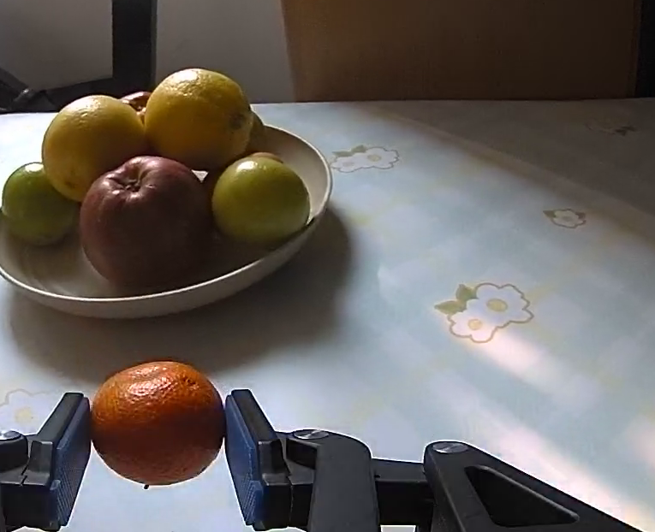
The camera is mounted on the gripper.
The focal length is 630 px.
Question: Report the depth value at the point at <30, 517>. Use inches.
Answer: 3.4 inches.

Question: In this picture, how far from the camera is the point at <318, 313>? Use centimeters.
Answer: 29.6 centimeters.

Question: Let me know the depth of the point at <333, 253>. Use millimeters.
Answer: 334 millimeters.

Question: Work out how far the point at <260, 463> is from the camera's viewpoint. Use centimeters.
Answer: 10.3 centimeters.

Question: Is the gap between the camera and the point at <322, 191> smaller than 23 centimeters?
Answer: No.

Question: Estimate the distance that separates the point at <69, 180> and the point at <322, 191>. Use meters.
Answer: 0.132 meters.

